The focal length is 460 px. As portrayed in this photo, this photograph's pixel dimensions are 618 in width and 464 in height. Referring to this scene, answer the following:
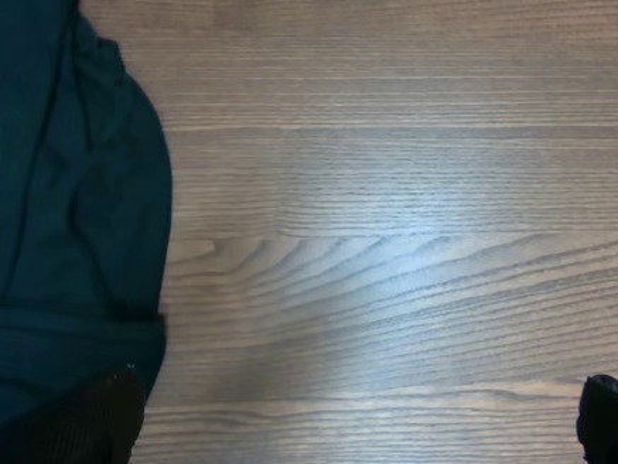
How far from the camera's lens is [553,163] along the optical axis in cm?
37.3

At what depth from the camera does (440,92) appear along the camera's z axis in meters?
0.379

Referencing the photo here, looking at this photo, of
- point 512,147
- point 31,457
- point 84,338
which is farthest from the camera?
point 512,147

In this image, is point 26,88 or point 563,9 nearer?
point 26,88

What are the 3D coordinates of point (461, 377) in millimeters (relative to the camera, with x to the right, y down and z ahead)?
(122, 116, 356)

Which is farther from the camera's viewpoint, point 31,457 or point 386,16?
point 386,16

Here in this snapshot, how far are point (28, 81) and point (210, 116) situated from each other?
0.405ft

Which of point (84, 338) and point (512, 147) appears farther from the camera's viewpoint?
point (512, 147)

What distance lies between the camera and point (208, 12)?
38.6 centimetres

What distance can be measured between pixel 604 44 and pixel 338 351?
1.178ft

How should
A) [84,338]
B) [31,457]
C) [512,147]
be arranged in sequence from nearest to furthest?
[31,457]
[84,338]
[512,147]

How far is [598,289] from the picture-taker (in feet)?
1.187

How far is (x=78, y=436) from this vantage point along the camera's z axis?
8.0 cm

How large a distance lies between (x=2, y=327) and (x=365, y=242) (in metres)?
0.259

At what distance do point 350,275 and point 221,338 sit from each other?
109 millimetres

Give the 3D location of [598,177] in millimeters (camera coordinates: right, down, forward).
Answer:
(252, -47, 371)

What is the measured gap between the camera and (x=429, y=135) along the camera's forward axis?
37.5 centimetres

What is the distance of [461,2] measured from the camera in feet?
1.269

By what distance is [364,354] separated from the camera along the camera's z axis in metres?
0.358

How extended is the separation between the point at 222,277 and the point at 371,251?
0.385ft

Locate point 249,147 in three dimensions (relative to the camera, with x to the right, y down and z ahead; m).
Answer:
(-0.046, -0.067, 0.375)

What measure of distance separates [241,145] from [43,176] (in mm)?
138

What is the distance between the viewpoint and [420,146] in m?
0.374
